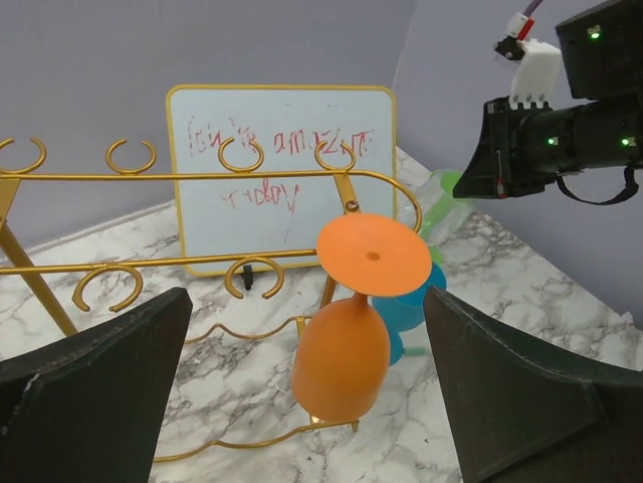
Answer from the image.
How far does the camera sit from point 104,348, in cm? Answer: 9.1cm
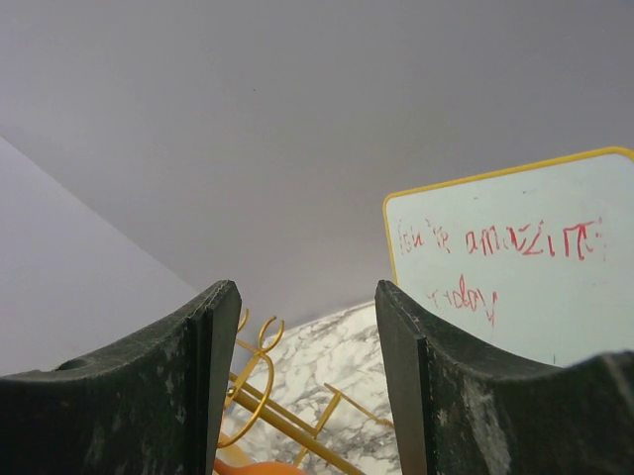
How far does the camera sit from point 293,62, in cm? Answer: 55.8cm
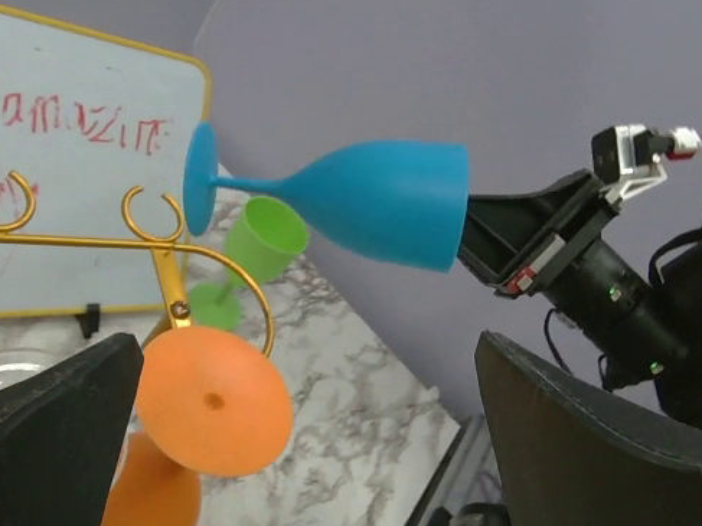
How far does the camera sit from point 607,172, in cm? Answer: 40.6cm
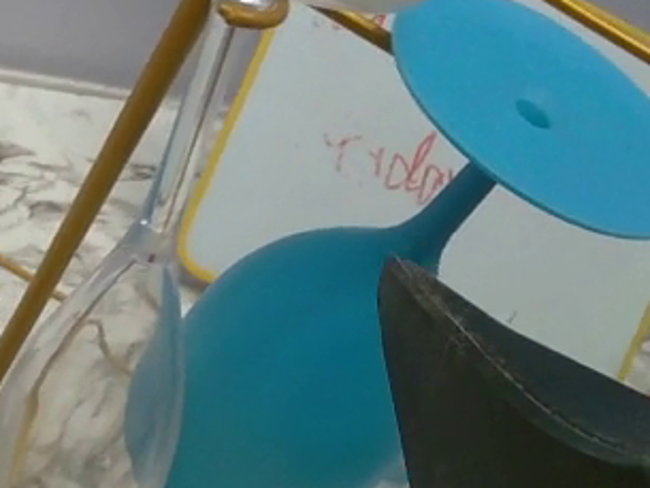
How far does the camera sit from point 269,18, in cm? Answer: 15.8cm
